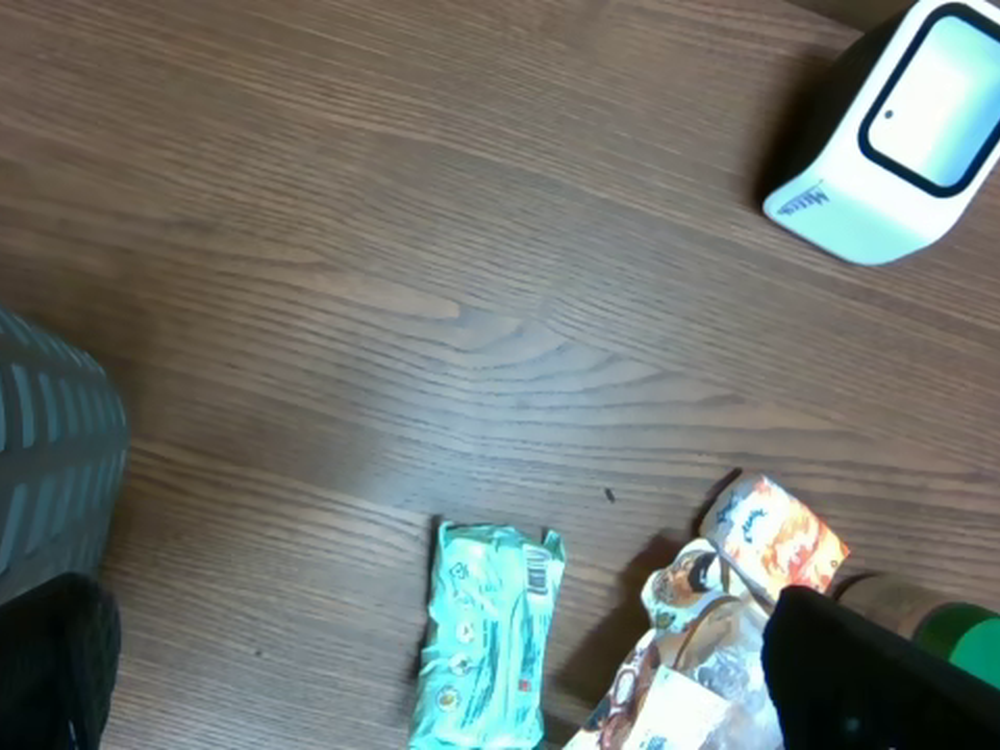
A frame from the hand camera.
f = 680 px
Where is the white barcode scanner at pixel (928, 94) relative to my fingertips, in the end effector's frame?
right: 26.4 centimetres; up: 5.0 centimetres; forward: 31.9 centimetres

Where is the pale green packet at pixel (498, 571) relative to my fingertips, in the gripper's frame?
right: 3.5 centimetres; down: 18.5 centimetres; forward: 21.4 centimetres

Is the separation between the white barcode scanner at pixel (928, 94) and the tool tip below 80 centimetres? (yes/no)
yes

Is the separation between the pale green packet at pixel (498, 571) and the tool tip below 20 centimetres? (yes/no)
no

